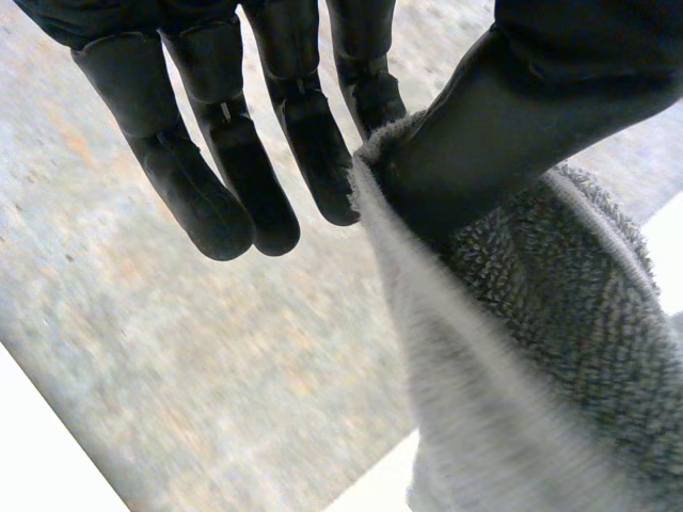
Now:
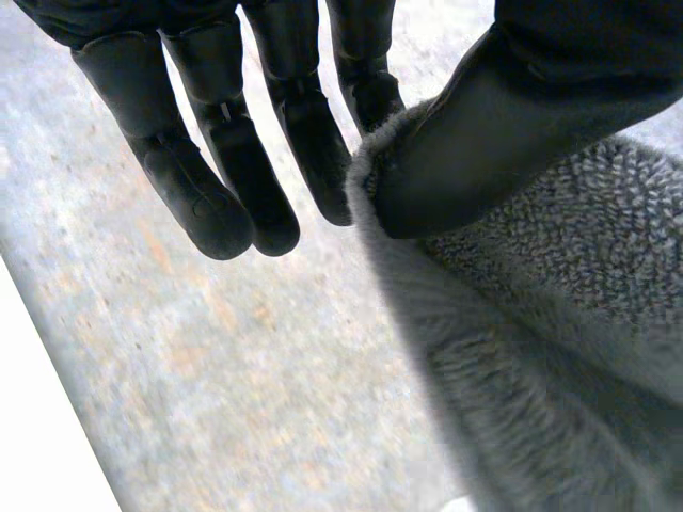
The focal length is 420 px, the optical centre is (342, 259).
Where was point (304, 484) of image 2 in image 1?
[290, 393]
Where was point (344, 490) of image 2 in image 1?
[336, 394]
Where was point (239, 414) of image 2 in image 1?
[204, 324]
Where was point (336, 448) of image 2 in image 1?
[323, 350]
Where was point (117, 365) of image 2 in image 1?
[47, 282]
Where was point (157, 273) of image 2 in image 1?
[78, 167]
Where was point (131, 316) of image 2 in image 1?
[54, 222]
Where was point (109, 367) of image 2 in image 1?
[36, 286]
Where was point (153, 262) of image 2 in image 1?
[70, 154]
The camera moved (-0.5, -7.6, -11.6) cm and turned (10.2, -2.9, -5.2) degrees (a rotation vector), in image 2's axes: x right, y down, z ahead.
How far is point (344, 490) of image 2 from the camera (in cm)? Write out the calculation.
Match in image 1: (336, 394)
Lens distortion: small
Without the rotation = (336, 394) rotated by (-10.2, 2.9, 5.2) degrees = (341, 482)
Shift in y = 482 - 490 = -8 px, too small to triangulate
Depth: about 63.1 cm
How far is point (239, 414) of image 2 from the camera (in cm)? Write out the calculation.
Match in image 1: (204, 324)
Lens distortion: small
Without the rotation = (204, 324) rotated by (-10.2, 2.9, 5.2) degrees = (213, 389)
Shift in x = 213 - 239 = -26 px
Pixels from centre = 213 - 342 = -129 px
Depth = (focal length * move right - pixels from centre * move ahead) / shift = (420 * (-0.5) - (-129) * (-11.6)) / (-26) = (-210 - 1496.4) / (-26) = -1706.4 / (-26) = 65.6 cm
